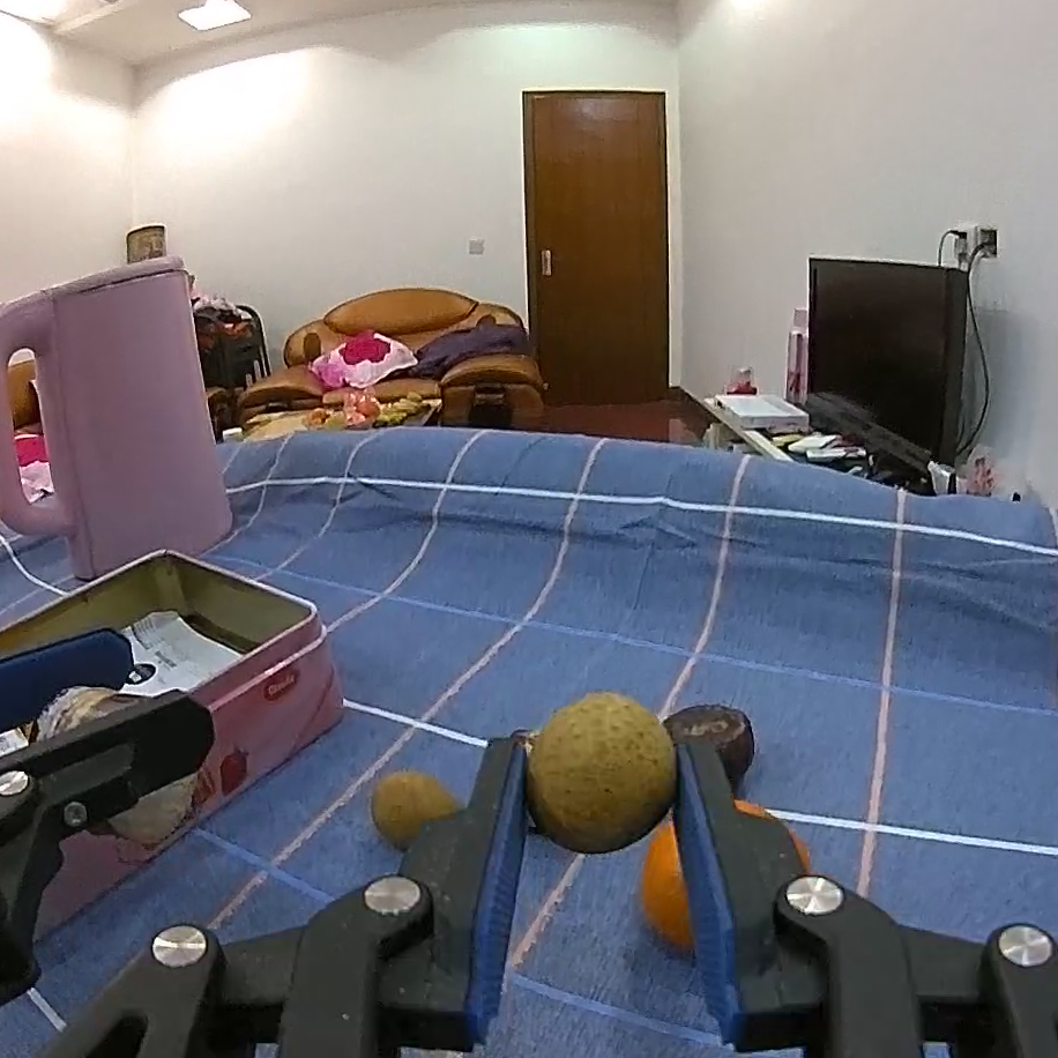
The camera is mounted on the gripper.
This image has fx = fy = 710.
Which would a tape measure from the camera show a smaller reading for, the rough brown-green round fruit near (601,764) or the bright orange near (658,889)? the rough brown-green round fruit
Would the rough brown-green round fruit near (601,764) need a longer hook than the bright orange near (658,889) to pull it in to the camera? no
